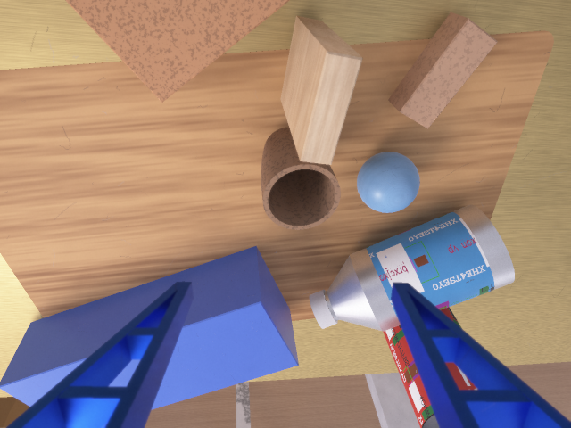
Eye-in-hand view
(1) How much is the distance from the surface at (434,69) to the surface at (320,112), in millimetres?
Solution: 101
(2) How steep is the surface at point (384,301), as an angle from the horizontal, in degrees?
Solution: 31
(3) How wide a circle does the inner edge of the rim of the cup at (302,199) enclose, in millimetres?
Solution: 39
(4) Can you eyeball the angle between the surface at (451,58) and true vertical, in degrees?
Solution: 90
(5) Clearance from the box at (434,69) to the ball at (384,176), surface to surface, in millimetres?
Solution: 23
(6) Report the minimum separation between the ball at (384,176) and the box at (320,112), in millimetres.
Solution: 57
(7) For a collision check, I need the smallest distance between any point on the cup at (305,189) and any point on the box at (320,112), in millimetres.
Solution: 13
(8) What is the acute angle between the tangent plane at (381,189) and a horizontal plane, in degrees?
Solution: 37
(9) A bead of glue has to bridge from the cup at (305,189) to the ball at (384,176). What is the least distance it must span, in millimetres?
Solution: 28
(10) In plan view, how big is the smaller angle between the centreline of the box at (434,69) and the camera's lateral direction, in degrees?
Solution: 60
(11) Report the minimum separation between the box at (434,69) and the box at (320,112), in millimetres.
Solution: 56
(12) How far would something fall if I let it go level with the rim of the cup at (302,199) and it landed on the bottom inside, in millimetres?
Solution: 59
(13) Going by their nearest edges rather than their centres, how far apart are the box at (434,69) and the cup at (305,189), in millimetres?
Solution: 54
